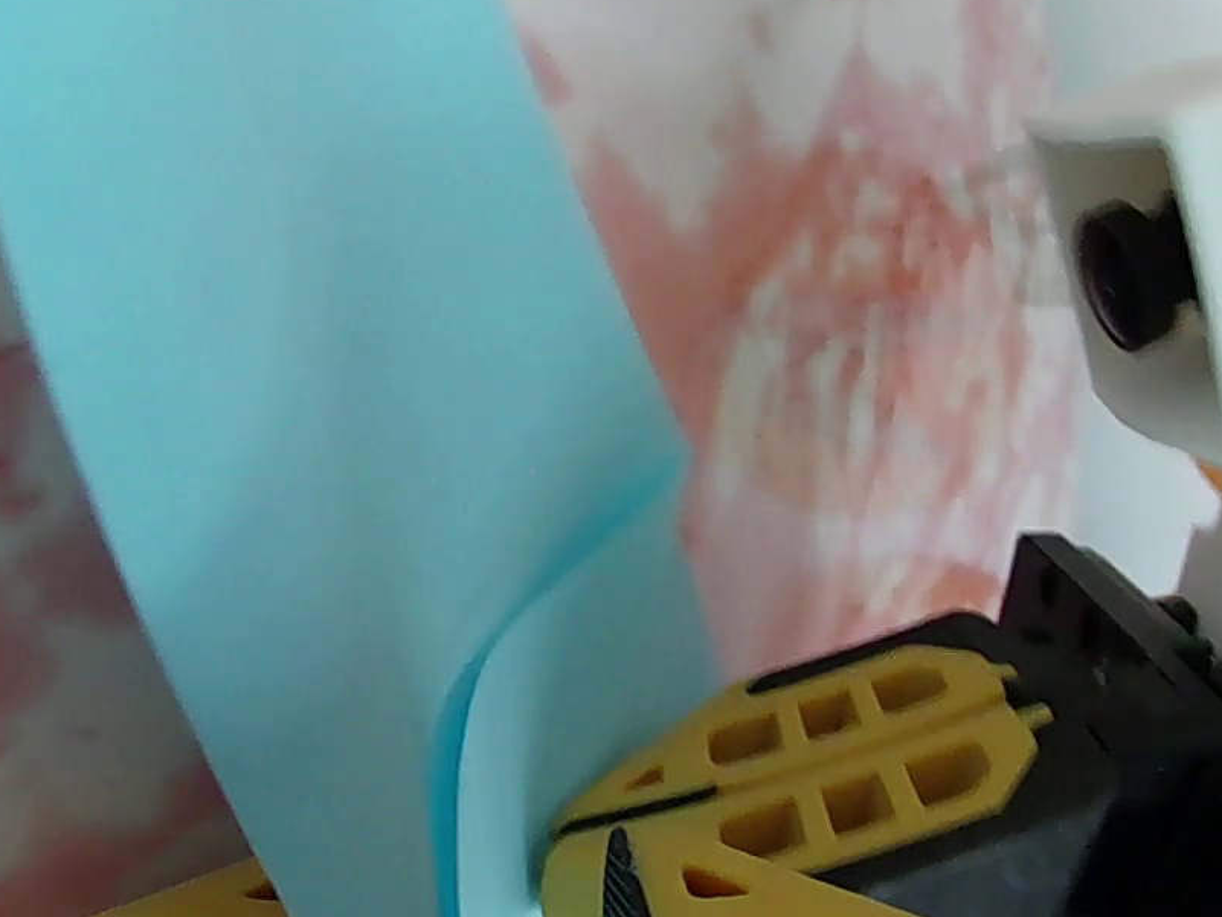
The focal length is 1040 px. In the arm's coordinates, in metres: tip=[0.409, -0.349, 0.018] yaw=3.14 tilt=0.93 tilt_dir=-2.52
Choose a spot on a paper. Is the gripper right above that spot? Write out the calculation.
Paper: at (260, 182)
Spot straight below the gripper: (371, 813)
Error right in the picture ≈ -0.012 m
Error up in the picture ≈ 0.062 m
Picture right, in the arm's axes = (cos(yaw), sin(yaw)) = (cos(3.14), sin(3.14)) = (-1.000, 0.002)
Picture up, in the arm's axes = (-sin(yaw), cos(yaw)) = (-0.002, -1.000)
Move = error right × picture right + error up × picture up = -0.012 × (-1.000, 0.002) + 0.062 × (-0.002, -1.000) = (0.012, -0.062) m
Target = tip + move = (0.409, -0.349) + (0.012, -0.062) = (0.421, -0.411) m
Distance to move = √(0.012² + (-0.062)²) = 0.063 m
Lined up (within 0.02 m)? 0.063 ≥ 0.02, so no
